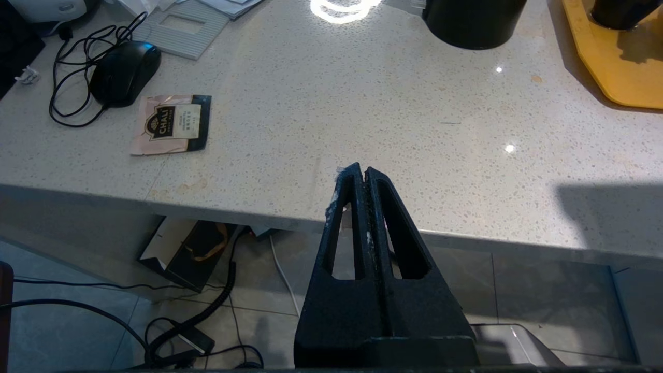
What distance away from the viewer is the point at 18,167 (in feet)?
1.364

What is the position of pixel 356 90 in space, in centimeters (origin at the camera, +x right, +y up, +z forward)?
(3.3, 13.5, 45.2)

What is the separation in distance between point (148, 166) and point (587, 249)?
1.642ft

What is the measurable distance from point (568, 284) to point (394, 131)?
100.5 centimetres

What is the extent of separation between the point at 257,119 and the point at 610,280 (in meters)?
1.235

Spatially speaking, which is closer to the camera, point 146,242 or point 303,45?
point 303,45

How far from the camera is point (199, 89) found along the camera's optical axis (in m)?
0.463

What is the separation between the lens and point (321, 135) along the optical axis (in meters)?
0.418

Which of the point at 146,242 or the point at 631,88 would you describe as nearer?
the point at 631,88

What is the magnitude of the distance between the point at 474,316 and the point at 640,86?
781 mm

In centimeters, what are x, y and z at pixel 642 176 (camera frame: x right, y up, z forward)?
(35.5, 1.6, 37.7)

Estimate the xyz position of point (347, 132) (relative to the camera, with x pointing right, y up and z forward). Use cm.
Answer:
(2.0, 7.2, 41.8)

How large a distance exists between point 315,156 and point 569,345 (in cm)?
104.7

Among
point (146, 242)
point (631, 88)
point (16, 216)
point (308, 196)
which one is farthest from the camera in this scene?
point (146, 242)

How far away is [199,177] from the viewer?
395mm

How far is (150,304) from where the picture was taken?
1105mm

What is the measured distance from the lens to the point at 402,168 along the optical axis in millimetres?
392

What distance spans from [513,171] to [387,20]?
1.005 ft

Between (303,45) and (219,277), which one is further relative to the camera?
(219,277)

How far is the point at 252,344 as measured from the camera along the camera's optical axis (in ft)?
3.364

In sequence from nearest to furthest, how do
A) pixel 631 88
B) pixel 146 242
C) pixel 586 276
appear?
pixel 631 88, pixel 146 242, pixel 586 276

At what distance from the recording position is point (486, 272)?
1.081 metres

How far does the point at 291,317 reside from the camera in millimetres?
1063
